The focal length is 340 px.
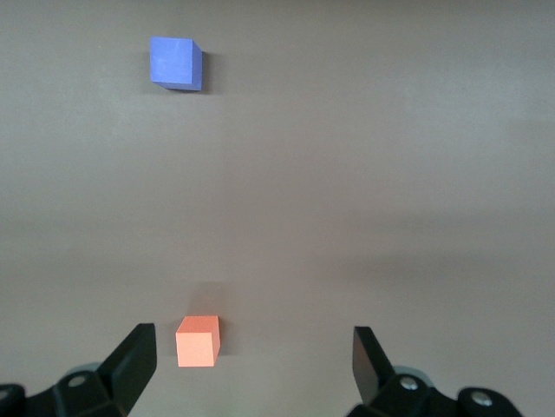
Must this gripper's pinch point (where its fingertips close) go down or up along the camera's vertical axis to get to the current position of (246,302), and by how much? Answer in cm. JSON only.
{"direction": "down", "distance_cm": 10.6}

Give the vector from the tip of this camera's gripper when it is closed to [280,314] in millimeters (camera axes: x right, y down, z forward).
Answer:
(12, 129, 441)

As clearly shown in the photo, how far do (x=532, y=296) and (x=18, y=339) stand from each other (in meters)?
0.938

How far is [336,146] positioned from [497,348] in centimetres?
48.3

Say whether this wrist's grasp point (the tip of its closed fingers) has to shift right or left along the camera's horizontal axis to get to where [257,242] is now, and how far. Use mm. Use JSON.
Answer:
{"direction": "left", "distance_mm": 27}

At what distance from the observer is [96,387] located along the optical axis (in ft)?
0.348

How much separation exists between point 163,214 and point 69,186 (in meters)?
0.163

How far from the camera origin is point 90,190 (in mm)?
561

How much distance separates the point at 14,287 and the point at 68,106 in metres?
0.338

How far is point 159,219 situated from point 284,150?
0.242m

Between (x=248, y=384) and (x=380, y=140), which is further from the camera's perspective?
(x=248, y=384)

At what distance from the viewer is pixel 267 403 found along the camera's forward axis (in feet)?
2.097

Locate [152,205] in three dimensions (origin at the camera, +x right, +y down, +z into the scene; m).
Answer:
(-0.216, -0.007, 0.567)

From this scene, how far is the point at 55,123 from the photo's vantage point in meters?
0.540

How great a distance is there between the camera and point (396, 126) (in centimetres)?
54.4

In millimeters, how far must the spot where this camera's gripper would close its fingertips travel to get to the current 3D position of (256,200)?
410

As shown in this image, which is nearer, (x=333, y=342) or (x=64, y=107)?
(x=64, y=107)

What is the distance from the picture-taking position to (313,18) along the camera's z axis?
51.4 cm

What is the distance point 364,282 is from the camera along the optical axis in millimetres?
593

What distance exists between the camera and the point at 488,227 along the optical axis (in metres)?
0.576

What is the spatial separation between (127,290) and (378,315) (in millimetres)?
452

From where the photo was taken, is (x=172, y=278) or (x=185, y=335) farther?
(x=172, y=278)

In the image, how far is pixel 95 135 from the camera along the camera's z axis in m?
0.545

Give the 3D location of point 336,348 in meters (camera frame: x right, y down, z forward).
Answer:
(0.104, 0.256, 0.617)

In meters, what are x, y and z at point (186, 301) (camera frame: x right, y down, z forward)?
(-0.168, 0.163, 0.599)
